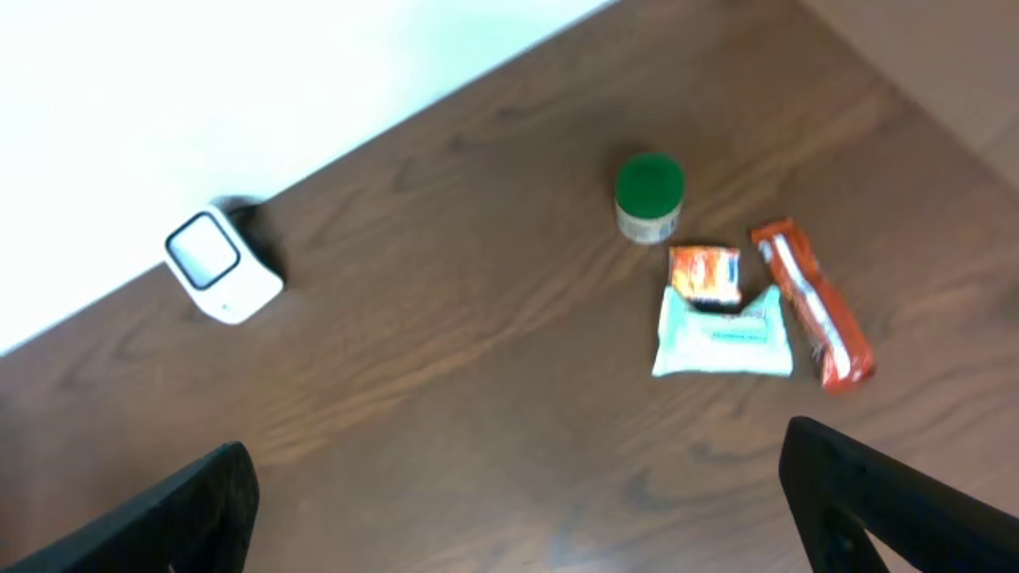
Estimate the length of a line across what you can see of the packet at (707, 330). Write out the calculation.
Actual size ~ 11.7 cm
Edge pixels: (658, 330), (784, 330)
Apparent size = 784 - 658 = 126 px
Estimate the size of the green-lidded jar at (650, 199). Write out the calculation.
Actual size ~ 9.7 cm
Edge pixels: (650, 153), (650, 244)
Apparent size = 244 - 153 = 91 px
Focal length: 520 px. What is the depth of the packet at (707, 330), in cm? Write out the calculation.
Distance from the camera = focal length * actual size / apparent size = 520 * 11.7 / 126 = 48.3 cm
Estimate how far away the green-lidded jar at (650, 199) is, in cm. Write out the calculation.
Distance from the camera = focal length * actual size / apparent size = 520 * 9.7 / 91 = 55.4 cm
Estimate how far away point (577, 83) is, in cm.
67.2
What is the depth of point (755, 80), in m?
0.616
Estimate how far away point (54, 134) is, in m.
0.518
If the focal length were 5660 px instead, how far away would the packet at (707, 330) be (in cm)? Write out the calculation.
Distance from the camera = focal length * actual size / apparent size = 5660 * 11.7 / 126 = 525.6 cm
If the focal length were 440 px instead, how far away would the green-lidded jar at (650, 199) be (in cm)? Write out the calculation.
Distance from the camera = focal length * actual size / apparent size = 440 * 9.7 / 91 = 46.9 cm
